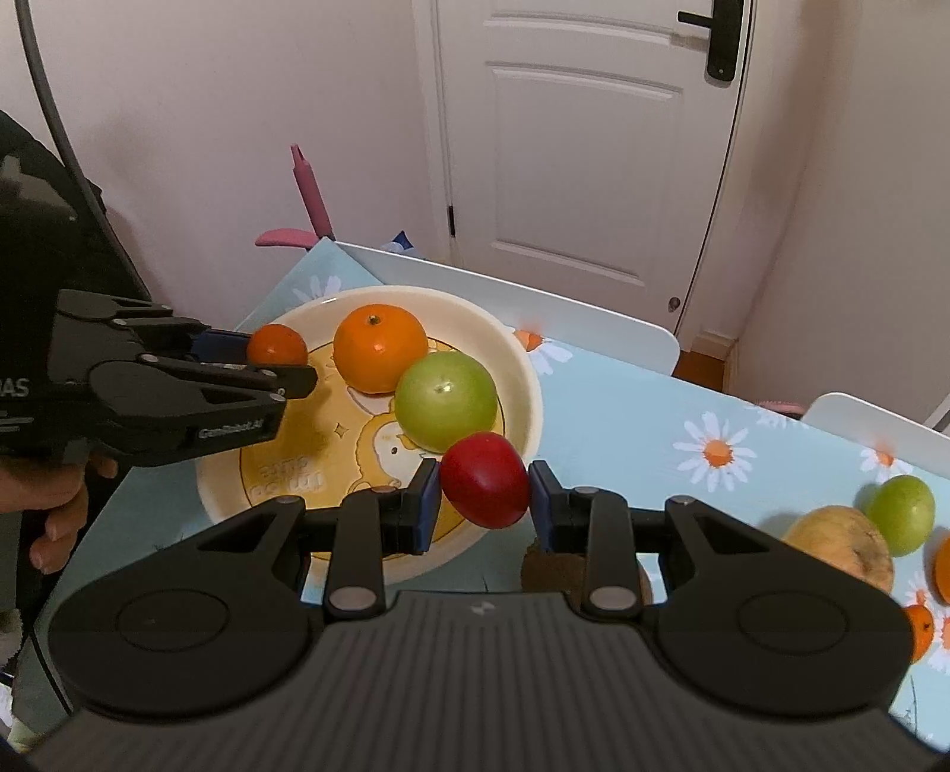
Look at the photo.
The real-world distance between the red tomato at (x=275, y=344) and the plate at (x=341, y=440) is approximately 69 millimeters.
Comparing the red tomato at (x=275, y=344) with the plate, the object at greater depth is the plate.
